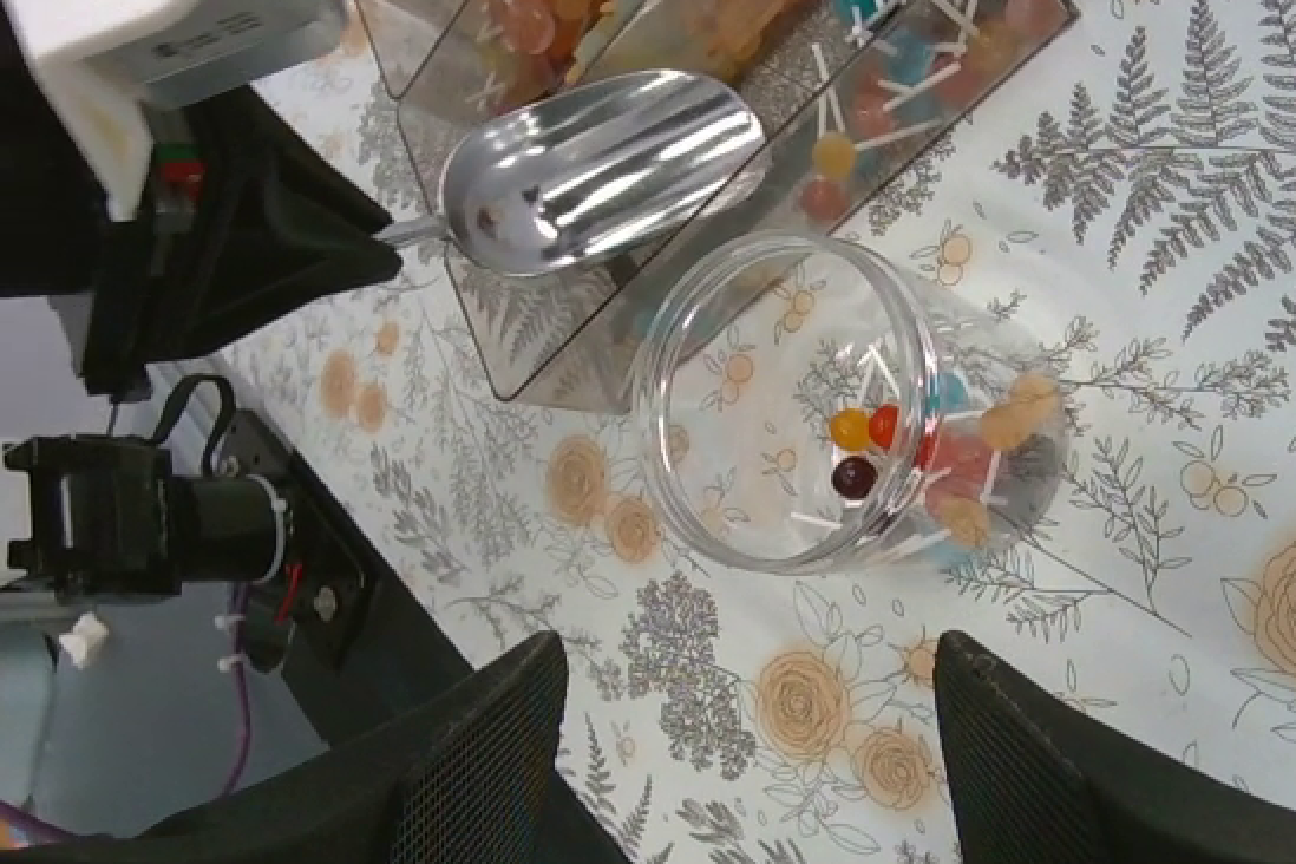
(1) How long is the metal scoop in cm? No need to be exact.
Solution: 11 cm
(2) Planning a pinch grasp: is the metal scoop narrower than the 9.5 cm finger gap? True or false?
Solution: true
(3) I'm curious how wide the jar is. (Unit: cm) No need to be exact.
Solution: 7 cm
(4) Give me a length estimate for the jar. (Unit: cm) No need to be exact.
Solution: 12 cm
